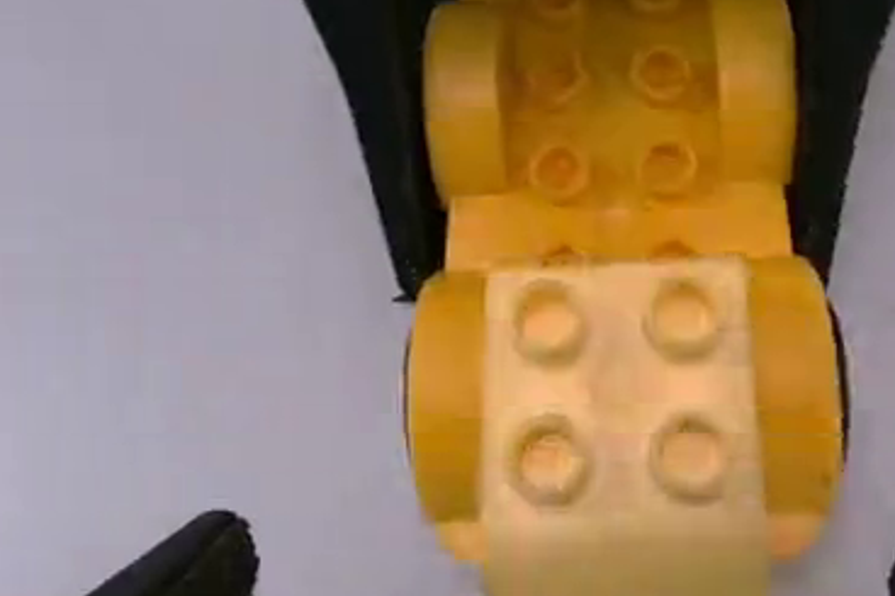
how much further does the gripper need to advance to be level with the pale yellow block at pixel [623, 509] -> 1.2 centimeters.
